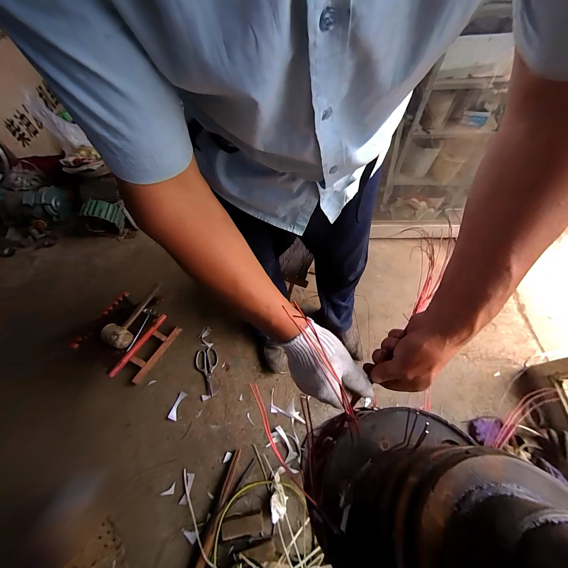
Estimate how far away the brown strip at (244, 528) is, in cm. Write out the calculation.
Opposite edges: (220, 529), (264, 524)
Real span across the line of sight ≈ 14.3 cm
Span in the image = √((264 − 220)² + (529 − 524)²) = 44 px
Focal length ≈ 250 px
Distance = focal length × real span / span in the image = 250 × 14.3 / 44 = 81.2 cm
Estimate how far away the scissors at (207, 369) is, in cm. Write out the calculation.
Opposite edges: (212, 347), (205, 394)
Real span across the line of sight ≈ 20.4 cm
Span in the image = √((212 − 205)² + (394 − 347)²) = 48 px
Distance = focal length × real span / span in the image = 250 × 20.4 / 48 = 106.2 cm
